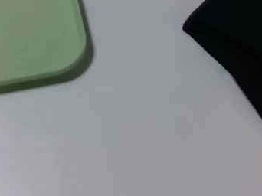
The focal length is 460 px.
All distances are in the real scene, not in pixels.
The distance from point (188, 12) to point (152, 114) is 11.6 cm.
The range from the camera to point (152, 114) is 39.9 cm.
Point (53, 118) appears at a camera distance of 39.5 cm.
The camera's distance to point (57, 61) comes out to 41.9 cm.
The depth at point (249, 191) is 37.1 cm.
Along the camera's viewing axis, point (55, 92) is 40.7 cm out.
